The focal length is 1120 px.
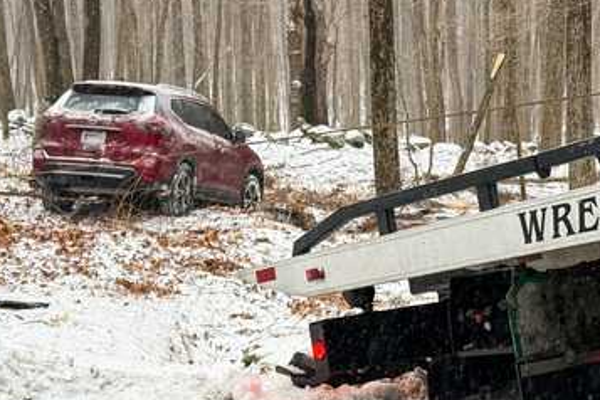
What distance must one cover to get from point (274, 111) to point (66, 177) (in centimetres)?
3423

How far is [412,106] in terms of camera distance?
4923cm

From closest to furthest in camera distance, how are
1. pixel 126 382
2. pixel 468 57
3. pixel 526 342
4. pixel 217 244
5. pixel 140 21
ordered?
pixel 526 342, pixel 126 382, pixel 217 244, pixel 468 57, pixel 140 21

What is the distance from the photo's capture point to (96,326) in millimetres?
9555

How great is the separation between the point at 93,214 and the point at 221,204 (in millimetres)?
2441

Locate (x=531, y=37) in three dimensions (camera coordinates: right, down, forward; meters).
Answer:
(8.22, -5.75, 39.28)

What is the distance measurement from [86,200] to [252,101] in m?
31.3

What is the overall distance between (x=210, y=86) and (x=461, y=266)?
136 ft

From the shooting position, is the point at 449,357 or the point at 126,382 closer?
the point at 449,357

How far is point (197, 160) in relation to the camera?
1611 centimetres

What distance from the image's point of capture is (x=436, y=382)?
5.82 meters

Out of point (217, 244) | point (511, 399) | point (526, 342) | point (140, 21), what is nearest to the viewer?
point (526, 342)

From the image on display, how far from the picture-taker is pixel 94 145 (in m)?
14.7

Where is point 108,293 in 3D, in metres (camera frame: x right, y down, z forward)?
(-1.94, 0.94, 11.43)

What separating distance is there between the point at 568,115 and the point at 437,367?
904 cm

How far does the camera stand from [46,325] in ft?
30.5

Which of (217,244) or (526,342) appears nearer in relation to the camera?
(526,342)

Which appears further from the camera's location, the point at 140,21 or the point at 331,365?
the point at 140,21

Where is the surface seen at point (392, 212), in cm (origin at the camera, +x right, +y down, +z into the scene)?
(45, 6, 538)

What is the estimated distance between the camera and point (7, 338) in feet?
27.3

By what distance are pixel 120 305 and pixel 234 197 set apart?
22.3 ft

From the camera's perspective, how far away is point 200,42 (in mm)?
37824

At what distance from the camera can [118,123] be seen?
14720 mm
